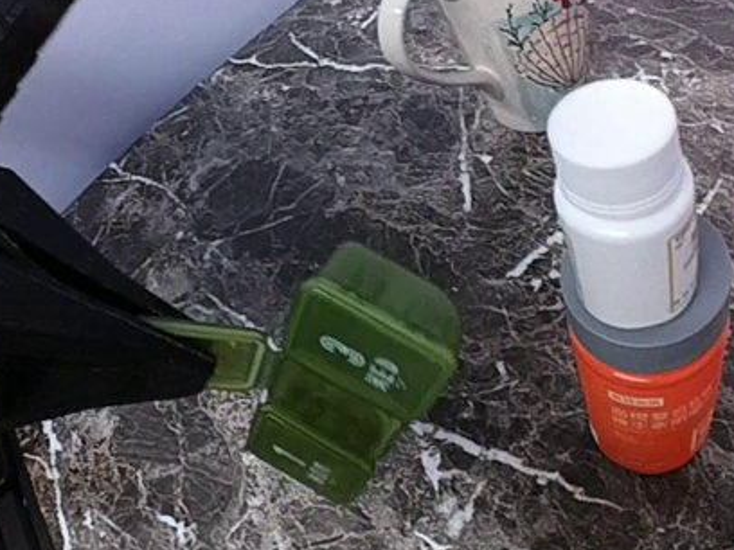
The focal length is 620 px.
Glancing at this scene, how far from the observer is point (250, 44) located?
599 millimetres

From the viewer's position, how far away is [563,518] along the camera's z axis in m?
0.23

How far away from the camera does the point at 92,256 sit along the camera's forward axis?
0.15 metres

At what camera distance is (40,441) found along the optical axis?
14.80 inches

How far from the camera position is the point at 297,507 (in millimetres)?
280

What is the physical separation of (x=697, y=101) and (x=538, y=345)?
18.5 centimetres

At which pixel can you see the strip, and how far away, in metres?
(355, 367), 0.148 metres

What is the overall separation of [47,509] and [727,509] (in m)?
0.37

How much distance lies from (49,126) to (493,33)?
463mm

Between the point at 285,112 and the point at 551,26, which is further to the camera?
the point at 285,112

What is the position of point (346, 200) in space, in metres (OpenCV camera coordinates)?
(-0.013, -0.048, 0.393)

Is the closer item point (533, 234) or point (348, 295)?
point (348, 295)

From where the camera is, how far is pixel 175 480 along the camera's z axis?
315 millimetres

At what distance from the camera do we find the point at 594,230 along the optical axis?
0.13 metres

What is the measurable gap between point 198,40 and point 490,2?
0.43 m

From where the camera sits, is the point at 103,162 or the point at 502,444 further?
the point at 103,162

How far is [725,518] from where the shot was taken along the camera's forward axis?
20.2 centimetres

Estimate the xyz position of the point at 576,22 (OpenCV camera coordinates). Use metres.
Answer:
(0.115, -0.135, 0.302)
